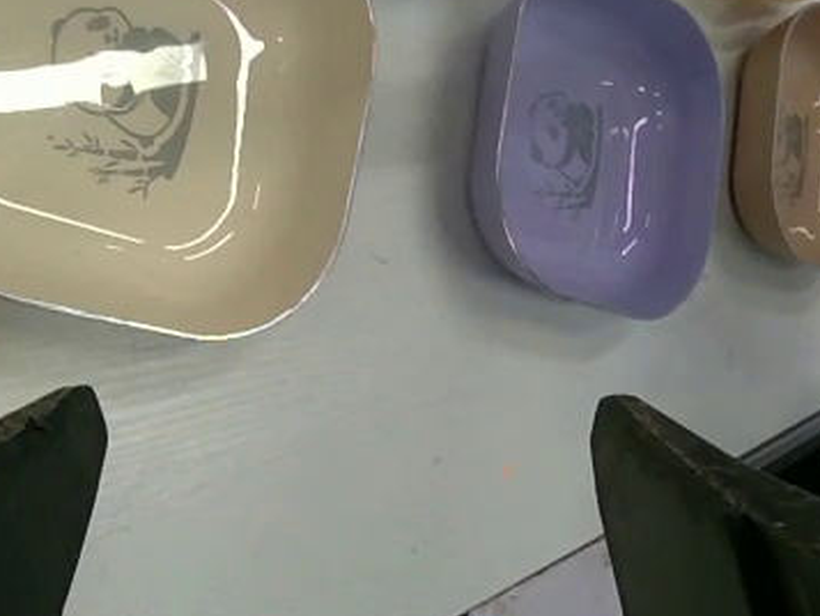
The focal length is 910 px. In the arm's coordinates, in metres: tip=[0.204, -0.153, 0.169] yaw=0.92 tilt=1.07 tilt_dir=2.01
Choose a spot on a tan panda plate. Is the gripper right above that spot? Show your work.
Tan panda plate: pixel (120, 65)
Spot straight below the gripper: (31, 368)
Error right in the picture ≈ 0.025 m
Error up in the picture ≈ 0.094 m
Picture right, in the arm's axes = (cos(yaw), sin(yaw)) = (cos(0.92), sin(0.92)) = (0.606, 0.796)
Picture up, in the arm's axes = (-sin(yaw), cos(yaw)) = (-0.796, 0.606)
Move = error right × picture right + error up × picture up = 0.025 × (0.606, 0.796) + 0.094 × (-0.796, 0.606) = (-0.060, 0.077) m
Goal = tip + move = (0.204, -0.153) + (-0.060, 0.077) = (0.144, -0.076) m
Distance to move = √((-0.060)² + 0.077²) = 0.098 m
Lined up (within 0.02 m)? 0.098 ≥ 0.02, so no
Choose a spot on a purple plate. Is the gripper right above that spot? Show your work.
Purple plate: pixel (600, 139)
Spot straight below the gripper: (31, 368)
Error right in the picture ≈ 0.260 m
Error up in the picture ≈ 0.099 m
Picture right, in the arm's axes = (cos(yaw), sin(yaw)) = (cos(0.92), sin(0.92)) = (0.606, 0.796)
Picture up, in the arm's axes = (-sin(yaw), cos(yaw)) = (-0.796, 0.606)
Move = error right × picture right + error up × picture up = 0.260 × (0.606, 0.796) + 0.099 × (-0.796, 0.606) = (0.079, 0.267) m
Goal = tip + move = (0.204, -0.153) + (0.079, 0.267) = (0.283, 0.114) m
Distance to move = √(0.079² + 0.267²) = 0.278 m
Lined up (within 0.02 m)? 0.278 ≥ 0.02, so no
